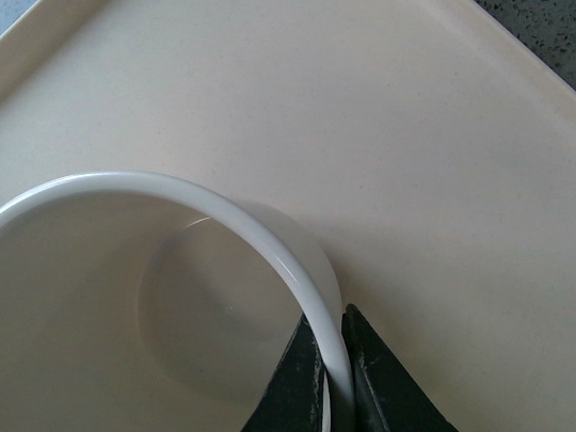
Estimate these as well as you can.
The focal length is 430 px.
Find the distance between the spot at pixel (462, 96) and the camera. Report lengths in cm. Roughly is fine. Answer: 18 centimeters
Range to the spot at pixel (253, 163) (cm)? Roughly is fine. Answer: 18 centimeters
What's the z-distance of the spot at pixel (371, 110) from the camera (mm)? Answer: 184 millimeters
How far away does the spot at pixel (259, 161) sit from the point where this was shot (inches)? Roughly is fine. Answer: 7 inches
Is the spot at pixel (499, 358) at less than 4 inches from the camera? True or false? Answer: false
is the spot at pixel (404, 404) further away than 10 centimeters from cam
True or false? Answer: false
